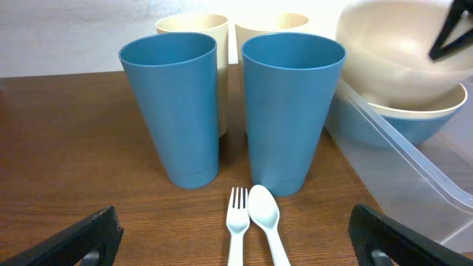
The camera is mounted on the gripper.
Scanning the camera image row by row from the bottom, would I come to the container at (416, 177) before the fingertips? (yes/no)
No.
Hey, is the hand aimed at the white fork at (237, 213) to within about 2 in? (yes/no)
No.
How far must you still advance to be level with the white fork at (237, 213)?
Looks like 5.1 in.
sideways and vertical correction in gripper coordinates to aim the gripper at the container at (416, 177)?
Move the gripper 6.1 in right and 2.1 in down.
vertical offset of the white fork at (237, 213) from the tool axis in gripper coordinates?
It's 4.9 in down in the gripper's frame.
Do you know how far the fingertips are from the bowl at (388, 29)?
Looks like 13.3 in.
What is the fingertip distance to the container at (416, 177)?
Close to 7.5 in.
